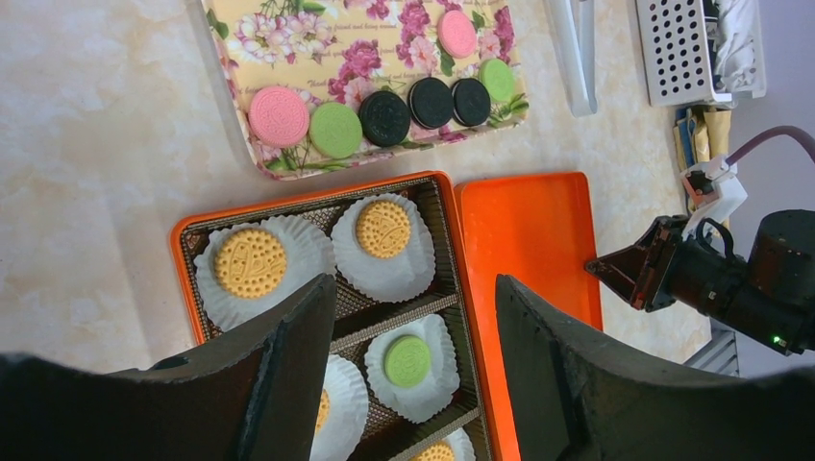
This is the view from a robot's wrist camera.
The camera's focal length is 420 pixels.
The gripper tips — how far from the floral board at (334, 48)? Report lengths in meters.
0.260 m from the fingertips.
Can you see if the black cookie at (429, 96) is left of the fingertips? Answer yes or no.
no
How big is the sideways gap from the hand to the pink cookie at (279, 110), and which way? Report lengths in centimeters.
For the pink cookie at (279, 110): 10.1 cm left.
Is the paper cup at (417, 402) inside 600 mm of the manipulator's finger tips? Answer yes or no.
yes
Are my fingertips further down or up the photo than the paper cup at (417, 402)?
In the photo, the fingertips appear further up.
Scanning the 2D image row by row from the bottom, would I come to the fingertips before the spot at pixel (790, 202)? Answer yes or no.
Yes.
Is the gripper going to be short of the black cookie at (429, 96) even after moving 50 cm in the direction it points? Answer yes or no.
no
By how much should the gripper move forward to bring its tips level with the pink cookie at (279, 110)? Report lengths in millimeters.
184 mm forward.
